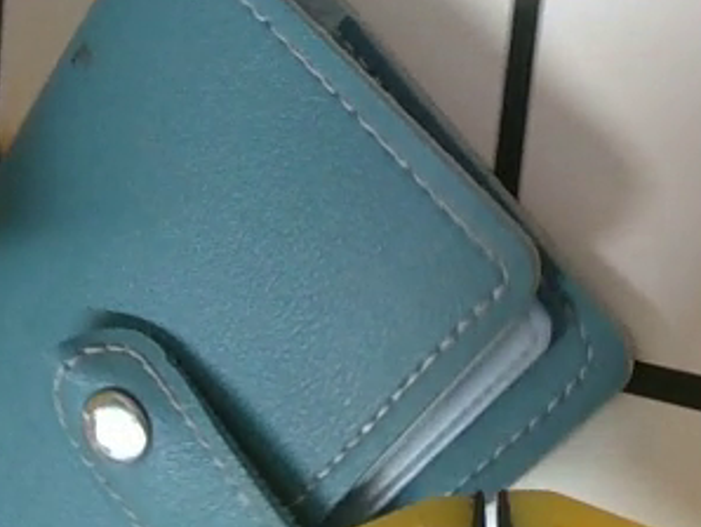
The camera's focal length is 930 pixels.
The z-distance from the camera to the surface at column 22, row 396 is 130 mm.
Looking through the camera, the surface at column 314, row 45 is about 102 mm away.
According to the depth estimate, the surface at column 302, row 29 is 103 mm from the camera.
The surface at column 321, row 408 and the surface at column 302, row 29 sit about 42 mm from each other.
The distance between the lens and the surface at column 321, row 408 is 107 mm.
